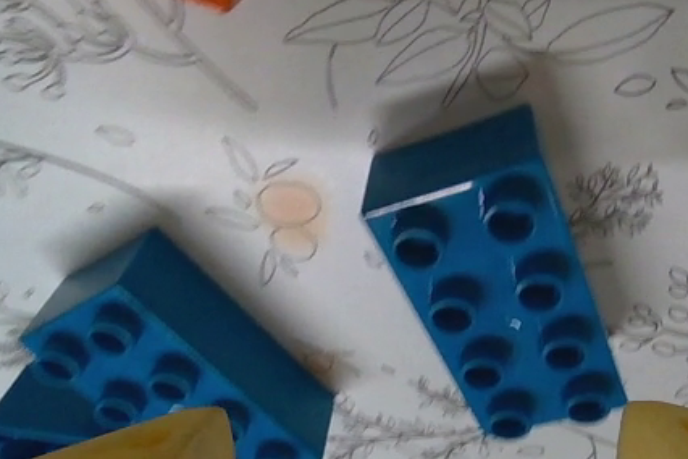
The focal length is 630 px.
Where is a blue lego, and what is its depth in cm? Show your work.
Pixel: (462, 206)
Edges: (417, 311), (578, 257)
Apparent span = √((578 - 417)² + (311 - 257)²) = 170 px
Real span ≈ 3.0 cm
Depth = focal length × real span / apparent span = 630 × 3.0 / 170 = 11.1 cm
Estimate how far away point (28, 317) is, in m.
0.151
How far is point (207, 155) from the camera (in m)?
0.123
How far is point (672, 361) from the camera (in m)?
0.147
